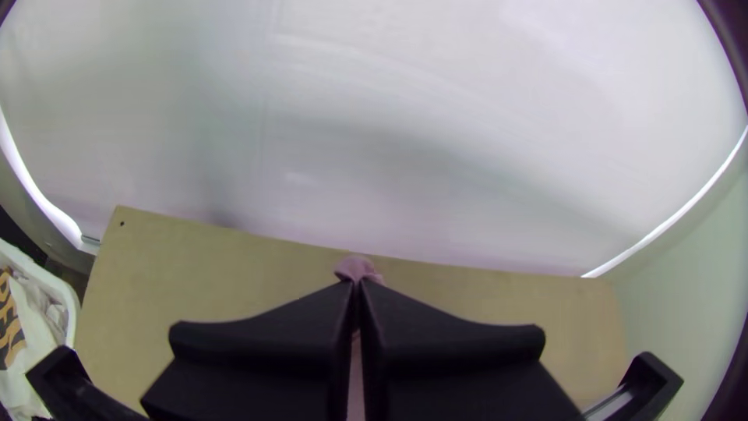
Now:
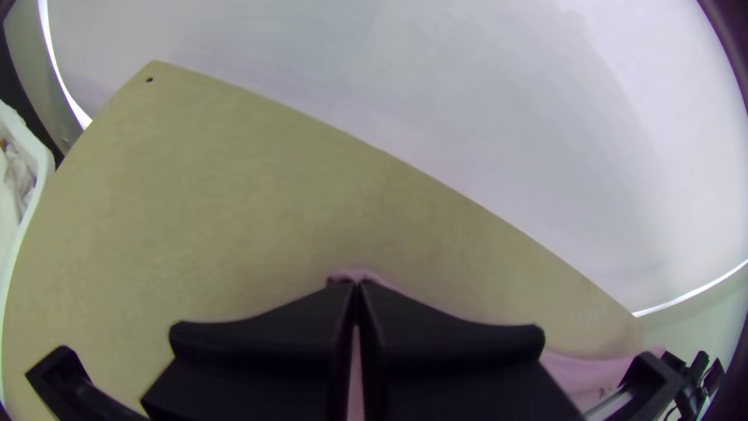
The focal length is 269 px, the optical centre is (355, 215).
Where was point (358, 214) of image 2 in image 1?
[273, 288]
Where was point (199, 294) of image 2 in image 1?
hidden
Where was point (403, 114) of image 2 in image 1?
[300, 197]
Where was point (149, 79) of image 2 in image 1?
[122, 223]
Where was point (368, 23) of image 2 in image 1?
[250, 148]
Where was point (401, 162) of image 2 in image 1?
[298, 243]
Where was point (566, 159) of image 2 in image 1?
[444, 188]
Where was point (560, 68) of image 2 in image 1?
[402, 132]
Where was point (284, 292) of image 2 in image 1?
hidden
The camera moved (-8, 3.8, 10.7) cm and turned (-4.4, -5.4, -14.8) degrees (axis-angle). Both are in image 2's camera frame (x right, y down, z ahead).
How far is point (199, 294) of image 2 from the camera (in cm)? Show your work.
Match in image 1: hidden, so can't triangulate
Estimated depth ≈ 13.0 cm
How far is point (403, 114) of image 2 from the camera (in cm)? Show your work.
Match in image 1: (300, 197)
Lens distortion: small
Corrected for the turn = (300, 197) rotated by (4.4, 5.4, 14.8) degrees = (334, 166)
Shift in x = 334 − 403 = -69 px
Pixels from centre = 334 − 355 = -21 px
Depth = (focal length × move right − pixels from centre × move ahead) / shift = (269 × (-8) − (-21) × 10.7) / (-69) = (-2152 − (-224.7)) / (-69) = -1927.3 / (-69) = 27.9 cm
